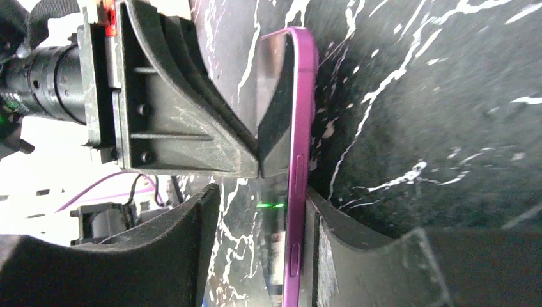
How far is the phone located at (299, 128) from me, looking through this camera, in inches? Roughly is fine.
Maybe 4 in.
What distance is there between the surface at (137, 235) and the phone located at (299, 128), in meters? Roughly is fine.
About 0.07 m.
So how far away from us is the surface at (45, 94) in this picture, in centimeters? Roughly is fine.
Estimated at 18 cm.
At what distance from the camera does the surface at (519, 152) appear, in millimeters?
Close to 71 mm.
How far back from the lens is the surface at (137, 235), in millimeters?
Depth: 78 mm.
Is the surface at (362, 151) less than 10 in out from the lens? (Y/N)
Y
